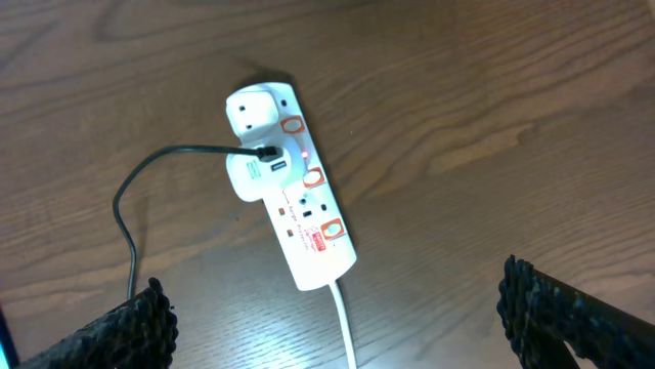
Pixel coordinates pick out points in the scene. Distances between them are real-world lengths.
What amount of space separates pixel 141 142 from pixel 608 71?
49.6cm

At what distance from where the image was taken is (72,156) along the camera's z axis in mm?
347

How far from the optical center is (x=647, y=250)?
0.347 meters

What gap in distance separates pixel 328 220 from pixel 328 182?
1.47 inches

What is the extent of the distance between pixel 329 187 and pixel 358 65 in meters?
0.132

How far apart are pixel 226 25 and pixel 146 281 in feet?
0.926

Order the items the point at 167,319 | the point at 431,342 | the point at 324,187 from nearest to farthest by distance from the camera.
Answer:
the point at 167,319
the point at 324,187
the point at 431,342

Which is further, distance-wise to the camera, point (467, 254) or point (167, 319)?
point (467, 254)

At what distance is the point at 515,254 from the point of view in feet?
1.141

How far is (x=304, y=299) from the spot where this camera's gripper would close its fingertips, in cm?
26.9

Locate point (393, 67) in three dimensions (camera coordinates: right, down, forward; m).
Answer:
(0.072, -0.121, 0.347)

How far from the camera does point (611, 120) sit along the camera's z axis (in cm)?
34.5

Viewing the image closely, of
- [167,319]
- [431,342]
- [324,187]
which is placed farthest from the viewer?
[431,342]

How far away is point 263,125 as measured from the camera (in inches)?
12.48

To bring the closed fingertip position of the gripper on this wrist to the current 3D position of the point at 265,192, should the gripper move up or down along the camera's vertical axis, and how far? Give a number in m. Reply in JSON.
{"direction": "up", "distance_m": 0.027}

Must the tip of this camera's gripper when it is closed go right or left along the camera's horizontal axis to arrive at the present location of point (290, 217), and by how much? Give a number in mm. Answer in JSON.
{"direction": "left", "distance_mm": 33}

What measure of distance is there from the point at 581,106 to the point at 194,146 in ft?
1.326

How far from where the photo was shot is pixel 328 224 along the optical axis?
0.322m

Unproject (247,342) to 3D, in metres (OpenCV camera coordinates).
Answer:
(-0.081, 0.168, 0.348)

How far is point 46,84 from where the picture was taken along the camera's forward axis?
13.67 inches

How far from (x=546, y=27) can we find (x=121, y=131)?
18.11 inches

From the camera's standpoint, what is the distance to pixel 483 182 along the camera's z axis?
0.347m

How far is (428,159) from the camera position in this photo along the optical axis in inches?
13.70

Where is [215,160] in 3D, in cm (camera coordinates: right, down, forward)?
(-11.4, -2.4, 34.7)

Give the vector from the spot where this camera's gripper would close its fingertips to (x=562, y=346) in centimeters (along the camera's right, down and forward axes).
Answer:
(4.7, -0.2, -3.0)

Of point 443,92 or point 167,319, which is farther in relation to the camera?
point 443,92

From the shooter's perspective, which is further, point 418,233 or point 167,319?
point 418,233
